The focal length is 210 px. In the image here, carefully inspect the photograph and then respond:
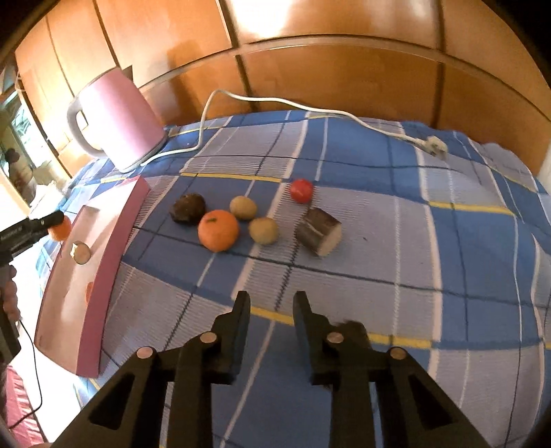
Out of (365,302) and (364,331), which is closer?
(364,331)

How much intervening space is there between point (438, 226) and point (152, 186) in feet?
1.285

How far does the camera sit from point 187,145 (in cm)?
36.0

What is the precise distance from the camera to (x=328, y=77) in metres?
0.291

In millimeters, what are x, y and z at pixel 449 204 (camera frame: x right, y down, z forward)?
(203, -41, 174)

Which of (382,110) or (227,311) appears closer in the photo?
(227,311)

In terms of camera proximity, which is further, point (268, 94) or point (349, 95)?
point (268, 94)

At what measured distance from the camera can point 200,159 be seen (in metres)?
0.308

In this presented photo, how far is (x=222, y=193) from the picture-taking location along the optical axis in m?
0.250

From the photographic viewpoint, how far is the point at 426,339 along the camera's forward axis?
11.5 centimetres

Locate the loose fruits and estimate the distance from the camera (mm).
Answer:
(264, 231), 183 mm

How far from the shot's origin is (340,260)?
0.172m

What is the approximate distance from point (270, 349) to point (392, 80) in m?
0.433

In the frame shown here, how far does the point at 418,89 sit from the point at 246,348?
1.512 ft

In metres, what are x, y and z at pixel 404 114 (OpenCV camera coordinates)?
(0.253, -0.239, 0.290)

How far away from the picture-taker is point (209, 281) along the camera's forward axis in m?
0.182

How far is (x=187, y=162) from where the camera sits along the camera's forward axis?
31.3 centimetres

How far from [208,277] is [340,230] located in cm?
12.2
